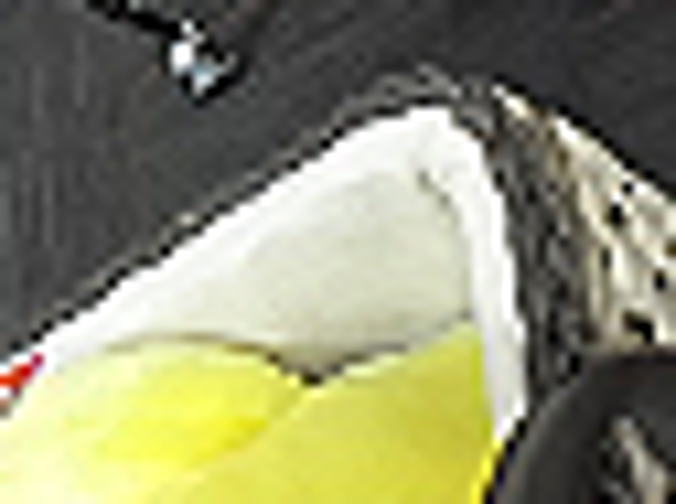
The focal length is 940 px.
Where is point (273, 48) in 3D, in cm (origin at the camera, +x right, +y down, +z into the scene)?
(-8.6, -26.8, 123.4)

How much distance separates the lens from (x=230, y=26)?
129.7 centimetres

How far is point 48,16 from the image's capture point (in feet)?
5.26

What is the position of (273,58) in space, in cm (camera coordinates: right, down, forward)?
(-8.6, -25.3, 123.1)

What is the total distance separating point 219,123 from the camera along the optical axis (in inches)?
50.14

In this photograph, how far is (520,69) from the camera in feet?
3.26

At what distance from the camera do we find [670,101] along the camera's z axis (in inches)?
34.90

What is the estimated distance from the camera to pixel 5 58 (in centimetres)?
167.2

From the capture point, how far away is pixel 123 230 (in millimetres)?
1361

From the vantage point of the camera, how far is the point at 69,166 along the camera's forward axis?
148.6 cm

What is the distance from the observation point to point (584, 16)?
0.96 m
